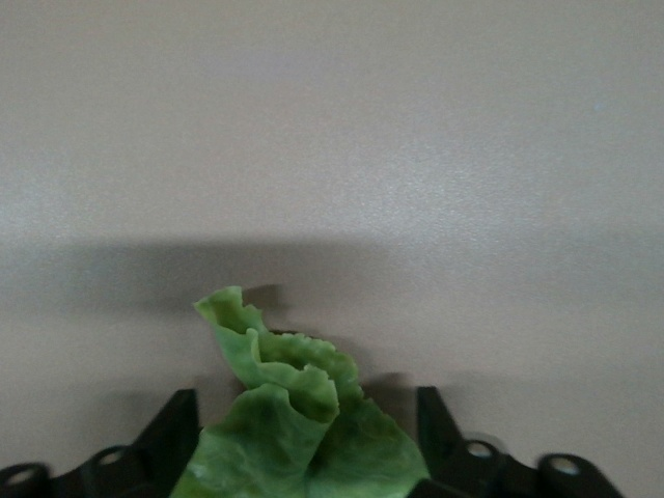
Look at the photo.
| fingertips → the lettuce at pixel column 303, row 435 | 3.2 centimeters |
